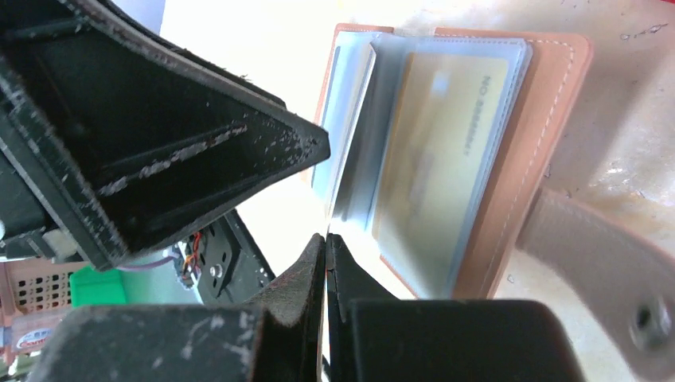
The point at column 470, row 161 or the point at column 31, row 152: which one is farther away from the camera? Answer in JSON. Answer: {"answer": "point at column 470, row 161"}
The point at column 87, row 182 or the point at column 641, row 257: which one is farther away from the camera? Answer in JSON. Answer: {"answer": "point at column 641, row 257"}
The point at column 544, row 243 or the point at column 91, row 92: which one is farther away from the camera? Answer in JSON. Answer: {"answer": "point at column 544, row 243"}
So how far is the point at column 544, row 243 from the point at column 91, row 92 (centimeters)? Answer in JSON. Answer: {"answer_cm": 15.8}
Tell me how far into the scene the point at column 336, row 188 sits, measured from the camera. In centimeters, please. Answer in JSON. Answer: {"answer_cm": 15.6}
